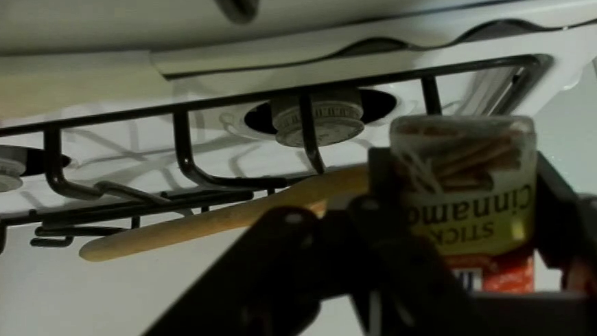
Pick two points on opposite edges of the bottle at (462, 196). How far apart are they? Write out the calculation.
Physical span ≈ 4.5 cm
Endpoints: (462, 270), (463, 115)
Span in pixels = √((463 - 462)² + (270 - 115)²) = 155 px
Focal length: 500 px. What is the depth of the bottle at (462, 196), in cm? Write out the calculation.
Depth = focal length × physical span / span in pixels = 500 × 4.5 / 155 = 14.5 cm
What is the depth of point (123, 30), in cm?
14.6
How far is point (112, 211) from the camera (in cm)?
32.7
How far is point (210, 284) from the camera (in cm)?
9.6
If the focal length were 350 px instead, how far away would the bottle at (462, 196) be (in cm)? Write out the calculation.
Depth = focal length × physical span / span in pixels = 350 × 4.5 / 155 = 10.2 cm
